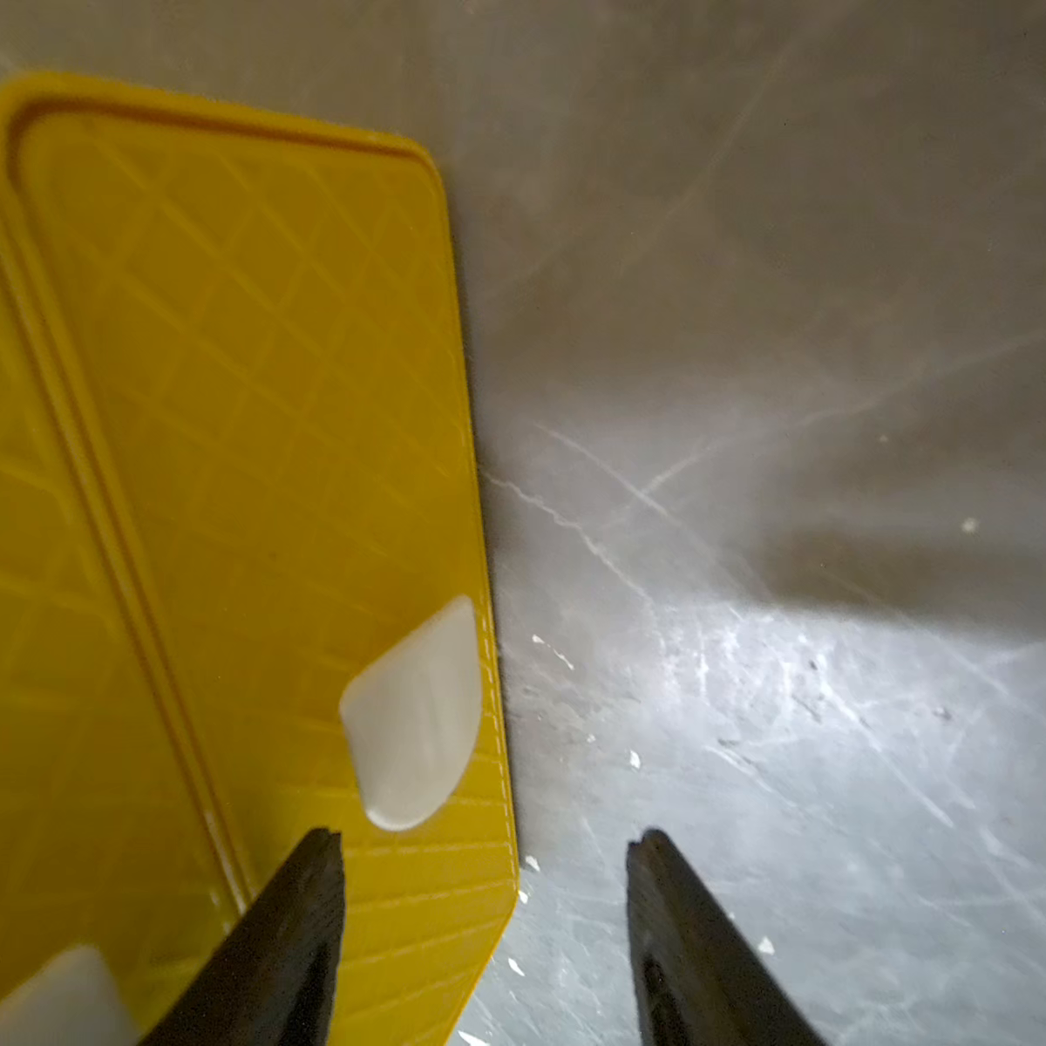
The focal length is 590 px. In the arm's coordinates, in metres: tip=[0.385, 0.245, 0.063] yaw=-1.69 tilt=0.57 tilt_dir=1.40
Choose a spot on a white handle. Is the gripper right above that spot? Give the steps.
White handle: at (416, 716)
Going straight down, the gripper lands at: (601, 671)
Error right in the image: about -0.025 m
Error up in the image: about 0.004 m
Image right, in the arm's axes = (cos(yaw), sin(yaw)) = (cos(-1.69), sin(-1.69)) = (-0.119, -0.993)
Image up, in the arm's axes = (-sin(yaw), cos(yaw)) = (0.993, -0.119)
Move = error right * image right + error up * image up = -0.025 * (-0.119, -0.993) + 0.004 * (0.993, -0.119) = (0.007, 0.024) m
New position = tip + move = (0.385, 0.245) + (0.007, 0.024) = (0.392, 0.269) m
Length of the move = sqrt(0.007^2 + 0.024^2) = 0.025 m
Lined up (within 0.02 m)? 0.025 >= 0.02, so no
